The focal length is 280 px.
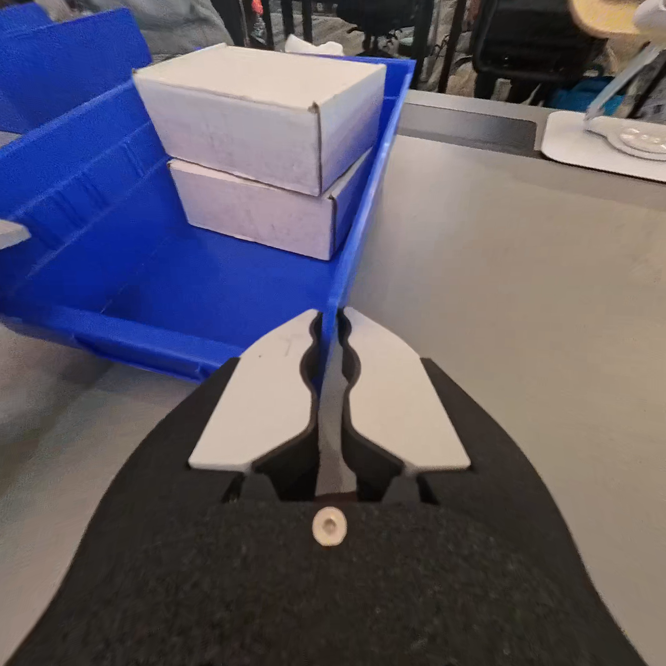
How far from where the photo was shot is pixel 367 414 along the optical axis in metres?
0.075

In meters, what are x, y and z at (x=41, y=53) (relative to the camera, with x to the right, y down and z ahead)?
(-0.415, -0.397, 0.397)

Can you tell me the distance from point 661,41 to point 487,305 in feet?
0.920

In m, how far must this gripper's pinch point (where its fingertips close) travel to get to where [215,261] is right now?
0.157

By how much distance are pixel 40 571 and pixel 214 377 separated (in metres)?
0.155

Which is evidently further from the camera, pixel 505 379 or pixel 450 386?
pixel 505 379

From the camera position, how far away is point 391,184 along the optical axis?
1.065ft

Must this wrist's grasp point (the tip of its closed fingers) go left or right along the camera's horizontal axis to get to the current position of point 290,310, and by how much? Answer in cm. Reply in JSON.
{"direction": "left", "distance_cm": 3.3}

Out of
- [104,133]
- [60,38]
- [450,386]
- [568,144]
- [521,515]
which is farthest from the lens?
[60,38]

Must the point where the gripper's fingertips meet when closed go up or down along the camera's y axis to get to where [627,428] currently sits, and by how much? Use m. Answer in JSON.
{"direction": "down", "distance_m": 0.067}

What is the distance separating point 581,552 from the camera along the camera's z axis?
136 millimetres

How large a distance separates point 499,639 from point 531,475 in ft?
0.107

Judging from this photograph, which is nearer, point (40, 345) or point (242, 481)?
point (242, 481)

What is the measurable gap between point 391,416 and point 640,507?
17.6 cm

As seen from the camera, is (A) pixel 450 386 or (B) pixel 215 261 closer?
(A) pixel 450 386

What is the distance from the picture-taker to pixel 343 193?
21.5 cm

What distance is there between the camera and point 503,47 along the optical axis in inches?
49.48

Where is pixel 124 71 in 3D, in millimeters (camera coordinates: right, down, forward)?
(-378, -475, 508)

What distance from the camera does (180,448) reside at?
66mm

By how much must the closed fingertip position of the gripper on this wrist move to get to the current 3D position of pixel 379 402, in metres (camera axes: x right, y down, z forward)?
(0.014, 0.029, -0.065)

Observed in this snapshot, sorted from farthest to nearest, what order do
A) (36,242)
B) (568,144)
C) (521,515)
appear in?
(568,144), (36,242), (521,515)

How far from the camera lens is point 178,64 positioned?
210mm

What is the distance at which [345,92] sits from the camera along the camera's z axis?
18.0 cm

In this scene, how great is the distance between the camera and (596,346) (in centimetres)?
20.0

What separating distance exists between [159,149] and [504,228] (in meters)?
0.325

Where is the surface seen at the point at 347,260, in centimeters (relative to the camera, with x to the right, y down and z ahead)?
(0.7, -3.2, 12.4)

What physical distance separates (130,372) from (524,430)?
26.0cm
